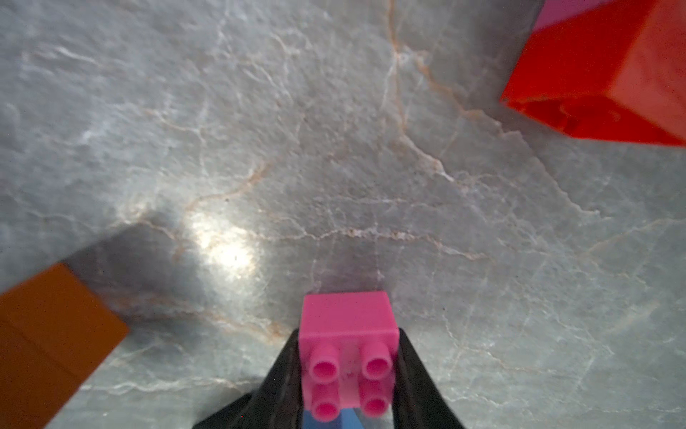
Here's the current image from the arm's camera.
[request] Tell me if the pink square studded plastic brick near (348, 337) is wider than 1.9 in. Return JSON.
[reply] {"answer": false}
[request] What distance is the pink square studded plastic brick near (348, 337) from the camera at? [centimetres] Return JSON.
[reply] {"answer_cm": 7.6}
